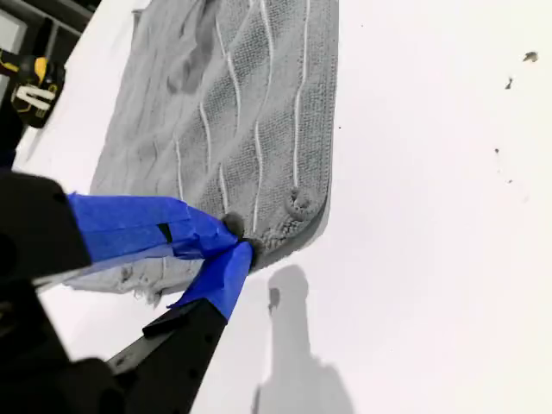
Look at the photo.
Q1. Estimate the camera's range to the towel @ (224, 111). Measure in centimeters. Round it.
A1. 22 cm

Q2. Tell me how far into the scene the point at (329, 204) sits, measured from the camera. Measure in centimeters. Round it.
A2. 16 cm

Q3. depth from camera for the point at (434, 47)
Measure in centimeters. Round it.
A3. 14 cm

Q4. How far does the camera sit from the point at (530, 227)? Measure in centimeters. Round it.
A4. 11 cm

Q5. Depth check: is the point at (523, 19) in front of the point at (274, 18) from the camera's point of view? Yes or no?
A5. yes

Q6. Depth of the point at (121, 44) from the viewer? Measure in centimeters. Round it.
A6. 45 cm

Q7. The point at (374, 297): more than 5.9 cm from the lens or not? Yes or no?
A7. yes

